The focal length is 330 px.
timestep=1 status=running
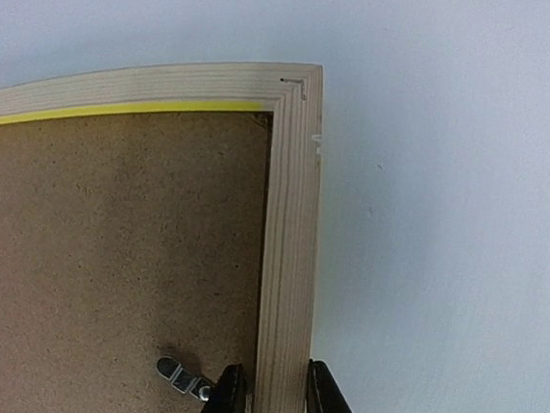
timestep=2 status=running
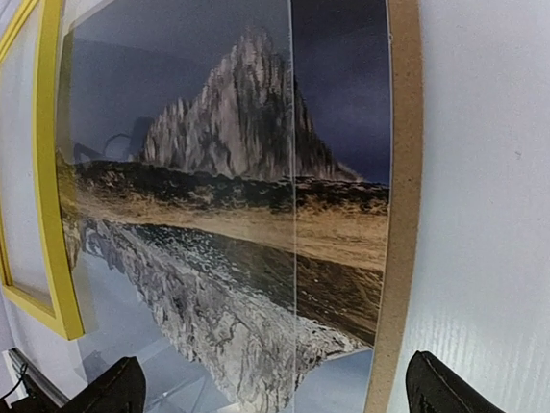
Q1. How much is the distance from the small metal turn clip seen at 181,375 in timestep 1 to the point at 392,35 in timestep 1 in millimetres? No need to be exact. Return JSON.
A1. {"value_mm": 156}

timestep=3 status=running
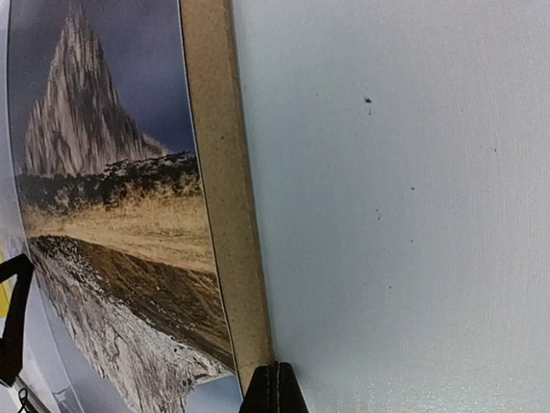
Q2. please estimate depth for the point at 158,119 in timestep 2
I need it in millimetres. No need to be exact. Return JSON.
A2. {"value_mm": 191}

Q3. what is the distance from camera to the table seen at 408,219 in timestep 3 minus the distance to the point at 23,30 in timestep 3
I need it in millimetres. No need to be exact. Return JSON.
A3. {"value_mm": -79}

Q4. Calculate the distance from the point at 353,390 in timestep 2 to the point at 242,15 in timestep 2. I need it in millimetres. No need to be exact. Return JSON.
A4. {"value_mm": 201}

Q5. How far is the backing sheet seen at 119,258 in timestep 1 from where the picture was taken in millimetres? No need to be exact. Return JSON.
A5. {"value_mm": 102}

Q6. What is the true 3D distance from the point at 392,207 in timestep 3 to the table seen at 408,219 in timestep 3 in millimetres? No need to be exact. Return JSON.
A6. {"value_mm": 4}

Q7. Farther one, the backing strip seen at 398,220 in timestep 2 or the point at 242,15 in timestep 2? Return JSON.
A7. {"value": "point at 242,15 in timestep 2"}

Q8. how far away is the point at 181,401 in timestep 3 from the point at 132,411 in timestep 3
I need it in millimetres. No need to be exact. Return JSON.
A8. {"value_mm": 63}

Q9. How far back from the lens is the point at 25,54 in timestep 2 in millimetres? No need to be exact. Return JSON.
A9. {"value_mm": 331}

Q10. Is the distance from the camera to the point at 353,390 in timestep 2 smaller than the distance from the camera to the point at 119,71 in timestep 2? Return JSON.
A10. {"value": true}

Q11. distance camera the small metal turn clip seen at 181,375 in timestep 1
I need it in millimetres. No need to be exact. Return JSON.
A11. {"value_mm": 97}

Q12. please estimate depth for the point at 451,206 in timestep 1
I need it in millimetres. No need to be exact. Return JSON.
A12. {"value_mm": 112}

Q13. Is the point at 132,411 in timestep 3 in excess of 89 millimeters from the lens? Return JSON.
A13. {"value": true}

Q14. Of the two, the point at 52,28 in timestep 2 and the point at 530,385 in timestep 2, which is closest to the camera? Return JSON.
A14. {"value": "point at 530,385 in timestep 2"}

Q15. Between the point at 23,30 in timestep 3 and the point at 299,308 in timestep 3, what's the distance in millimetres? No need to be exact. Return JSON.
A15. {"value_mm": 223}

